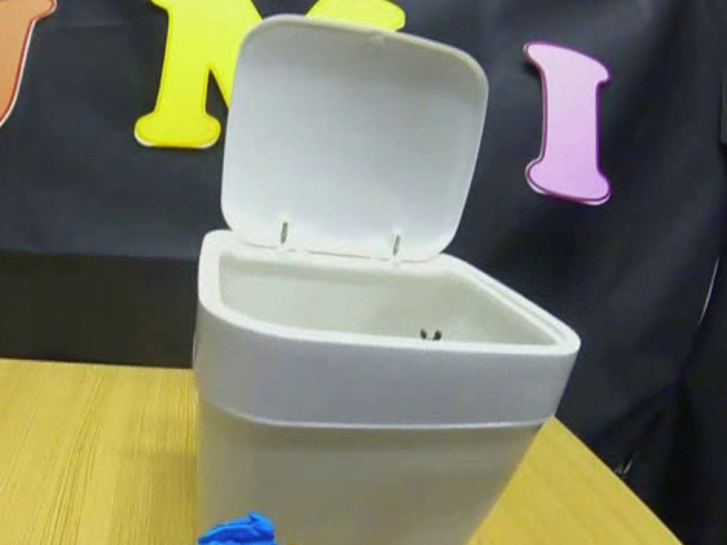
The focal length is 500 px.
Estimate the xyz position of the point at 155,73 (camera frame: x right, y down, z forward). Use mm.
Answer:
(-255, -315, 573)

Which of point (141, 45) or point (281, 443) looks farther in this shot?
point (141, 45)

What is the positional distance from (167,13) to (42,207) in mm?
353

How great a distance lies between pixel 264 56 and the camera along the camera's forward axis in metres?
0.302

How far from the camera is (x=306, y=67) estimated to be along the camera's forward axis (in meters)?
0.312

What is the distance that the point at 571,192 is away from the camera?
2.340 ft

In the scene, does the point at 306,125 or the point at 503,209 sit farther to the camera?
the point at 503,209

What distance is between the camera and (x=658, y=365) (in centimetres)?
87.9

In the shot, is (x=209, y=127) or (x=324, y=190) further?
(x=209, y=127)

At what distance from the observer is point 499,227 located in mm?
693

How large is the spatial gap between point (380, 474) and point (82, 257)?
0.532 m

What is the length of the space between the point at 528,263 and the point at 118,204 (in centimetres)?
59.0

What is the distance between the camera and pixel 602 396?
0.857 metres

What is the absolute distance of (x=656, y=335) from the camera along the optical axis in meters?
0.850

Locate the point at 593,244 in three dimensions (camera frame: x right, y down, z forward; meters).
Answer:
(0.381, -0.065, 0.755)

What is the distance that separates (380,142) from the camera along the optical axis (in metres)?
0.351

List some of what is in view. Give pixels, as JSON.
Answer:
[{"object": "white bin", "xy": [368, 397]}]

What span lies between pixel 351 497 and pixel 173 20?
0.671 m
